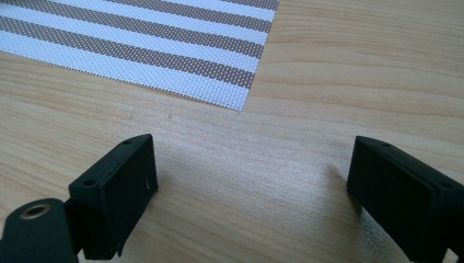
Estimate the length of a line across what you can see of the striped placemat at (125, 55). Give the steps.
Actual size ≈ 13.9 cm
Edge pixels: (19, 55), (259, 55)
Apparent size = 259 − 19 = 240 px
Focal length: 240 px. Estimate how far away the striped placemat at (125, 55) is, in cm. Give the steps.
Distance = focal length × actual size / apparent size = 240 × 13.9 / 240 = 13.9 cm
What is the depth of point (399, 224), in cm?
6.1
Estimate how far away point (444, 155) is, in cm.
10.9
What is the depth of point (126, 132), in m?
0.113
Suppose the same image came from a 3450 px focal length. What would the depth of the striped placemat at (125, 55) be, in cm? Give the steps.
Distance = focal length × actual size / apparent size = 3450 × 13.9 / 240 = 199.8 cm
